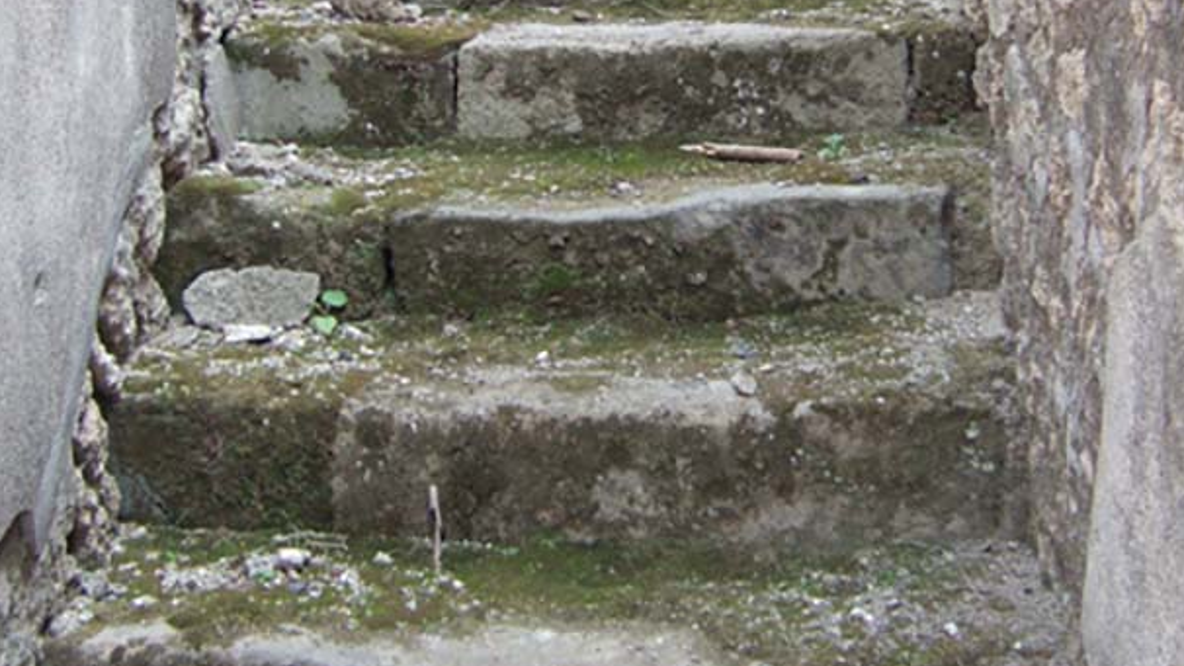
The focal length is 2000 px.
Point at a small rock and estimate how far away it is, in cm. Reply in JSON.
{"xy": [253, 299], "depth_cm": 222.3}
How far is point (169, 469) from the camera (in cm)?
204.8
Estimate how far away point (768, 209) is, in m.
2.17
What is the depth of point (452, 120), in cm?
246.4
